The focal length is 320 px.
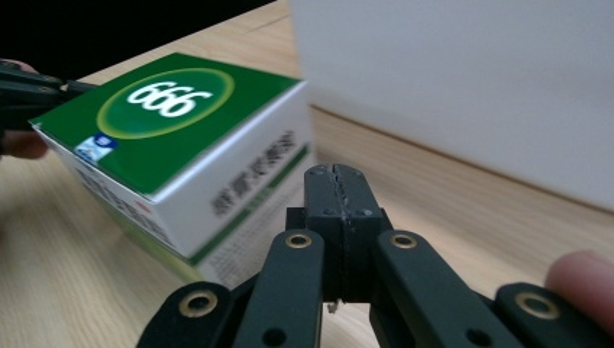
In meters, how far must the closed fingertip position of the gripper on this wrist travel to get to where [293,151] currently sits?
0.03

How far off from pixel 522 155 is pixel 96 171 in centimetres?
18.6

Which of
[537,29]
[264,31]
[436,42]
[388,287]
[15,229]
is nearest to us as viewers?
[388,287]

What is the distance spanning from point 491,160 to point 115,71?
383mm

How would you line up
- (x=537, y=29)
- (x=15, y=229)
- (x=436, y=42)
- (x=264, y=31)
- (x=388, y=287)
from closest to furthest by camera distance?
(x=388, y=287)
(x=537, y=29)
(x=436, y=42)
(x=15, y=229)
(x=264, y=31)

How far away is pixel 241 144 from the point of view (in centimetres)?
10.8

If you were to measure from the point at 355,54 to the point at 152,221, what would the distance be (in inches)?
5.74

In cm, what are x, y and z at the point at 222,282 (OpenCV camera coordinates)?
(-3.4, 4.4, 12.6)

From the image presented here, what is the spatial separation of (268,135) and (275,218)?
0.04 metres

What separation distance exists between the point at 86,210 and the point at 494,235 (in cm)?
23.0

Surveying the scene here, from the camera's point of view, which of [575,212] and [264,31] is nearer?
[575,212]

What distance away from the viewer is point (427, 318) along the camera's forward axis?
50 mm

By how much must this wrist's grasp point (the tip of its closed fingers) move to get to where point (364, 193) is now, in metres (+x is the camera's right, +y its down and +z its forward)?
(0.007, -0.001, -0.026)

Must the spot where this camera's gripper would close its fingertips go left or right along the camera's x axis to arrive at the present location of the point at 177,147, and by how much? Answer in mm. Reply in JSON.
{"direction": "left", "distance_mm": 51}

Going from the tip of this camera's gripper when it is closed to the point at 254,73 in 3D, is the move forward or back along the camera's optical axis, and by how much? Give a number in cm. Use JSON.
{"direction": "forward", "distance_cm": 2.3}

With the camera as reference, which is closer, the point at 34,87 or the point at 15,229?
the point at 34,87

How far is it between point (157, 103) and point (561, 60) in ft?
0.53

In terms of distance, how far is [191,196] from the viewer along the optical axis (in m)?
0.10

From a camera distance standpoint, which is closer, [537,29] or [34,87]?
[537,29]

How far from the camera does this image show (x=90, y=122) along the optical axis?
120 mm

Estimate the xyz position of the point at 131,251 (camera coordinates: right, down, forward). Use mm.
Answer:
(-93, 41, 167)

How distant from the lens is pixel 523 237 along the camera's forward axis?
0.485ft

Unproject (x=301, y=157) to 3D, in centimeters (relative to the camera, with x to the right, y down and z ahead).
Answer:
(-0.2, -0.7, 14.5)

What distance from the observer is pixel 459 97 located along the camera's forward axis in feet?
0.53

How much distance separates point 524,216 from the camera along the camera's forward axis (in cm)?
15.6

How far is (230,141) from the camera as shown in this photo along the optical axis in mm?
104

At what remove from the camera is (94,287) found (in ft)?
0.50
